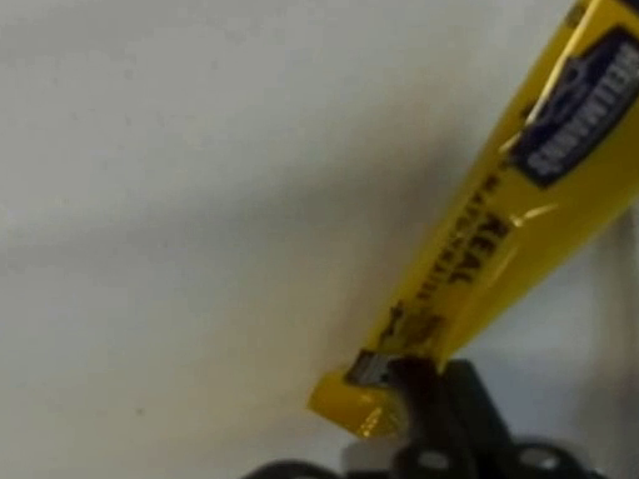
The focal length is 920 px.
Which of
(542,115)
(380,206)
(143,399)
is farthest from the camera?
(143,399)

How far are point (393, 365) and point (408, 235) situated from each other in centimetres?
2.4

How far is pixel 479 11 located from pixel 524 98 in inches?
0.86

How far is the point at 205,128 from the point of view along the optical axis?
154mm

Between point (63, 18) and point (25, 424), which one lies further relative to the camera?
point (25, 424)

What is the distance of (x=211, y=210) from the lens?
162 millimetres

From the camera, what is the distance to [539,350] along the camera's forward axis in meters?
0.181

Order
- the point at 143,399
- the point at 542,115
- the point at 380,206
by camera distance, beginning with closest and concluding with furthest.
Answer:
1. the point at 542,115
2. the point at 380,206
3. the point at 143,399

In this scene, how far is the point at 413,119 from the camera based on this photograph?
15.5 centimetres

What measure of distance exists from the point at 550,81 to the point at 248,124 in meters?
0.050

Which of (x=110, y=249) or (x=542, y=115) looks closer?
(x=542, y=115)

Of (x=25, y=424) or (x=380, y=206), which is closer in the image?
(x=380, y=206)

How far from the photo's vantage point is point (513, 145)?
0.445 ft

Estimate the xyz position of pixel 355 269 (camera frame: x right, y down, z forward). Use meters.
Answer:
(0.007, 0.006, 0.170)

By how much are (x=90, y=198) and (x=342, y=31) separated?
0.052 m

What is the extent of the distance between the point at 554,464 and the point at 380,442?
57 millimetres

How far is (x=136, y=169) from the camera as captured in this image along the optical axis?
158mm

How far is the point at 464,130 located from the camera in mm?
156

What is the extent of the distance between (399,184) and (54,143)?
0.195 ft

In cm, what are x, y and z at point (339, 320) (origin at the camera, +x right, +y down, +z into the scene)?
(0.4, 1.6, 17.5)

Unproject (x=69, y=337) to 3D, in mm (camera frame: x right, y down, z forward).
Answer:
(-49, 19, 175)

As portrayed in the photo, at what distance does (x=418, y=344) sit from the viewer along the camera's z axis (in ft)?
0.528

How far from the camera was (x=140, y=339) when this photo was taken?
17.6 centimetres
